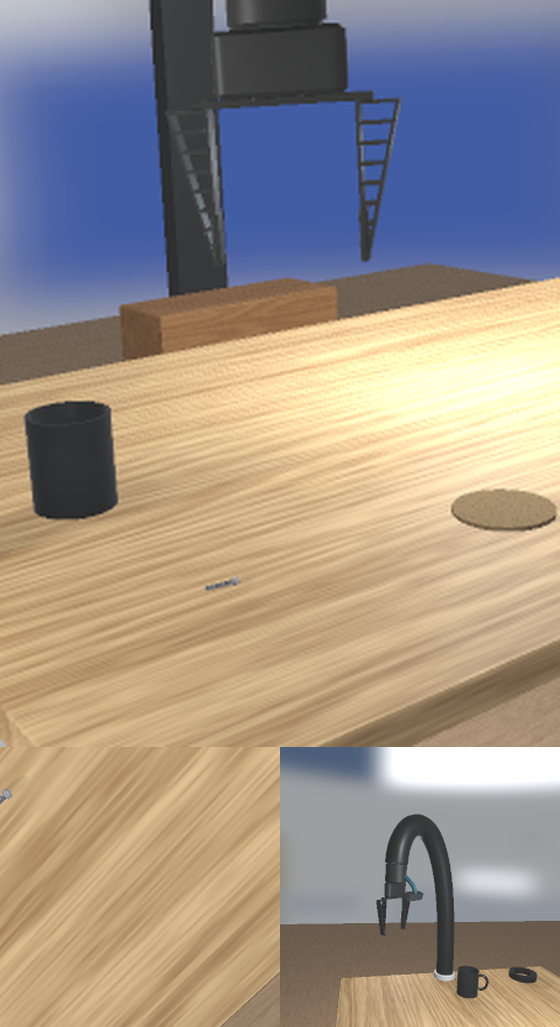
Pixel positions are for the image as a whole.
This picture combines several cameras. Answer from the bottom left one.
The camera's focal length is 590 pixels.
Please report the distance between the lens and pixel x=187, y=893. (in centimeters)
39.1 centimeters
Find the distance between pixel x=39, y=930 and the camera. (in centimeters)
38.8 centimeters
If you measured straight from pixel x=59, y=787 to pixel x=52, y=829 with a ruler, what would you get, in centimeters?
2.6 centimeters
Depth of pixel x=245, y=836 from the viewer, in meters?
0.384 meters
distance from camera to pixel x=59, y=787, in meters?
0.362 meters
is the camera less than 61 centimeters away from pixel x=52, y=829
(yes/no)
yes
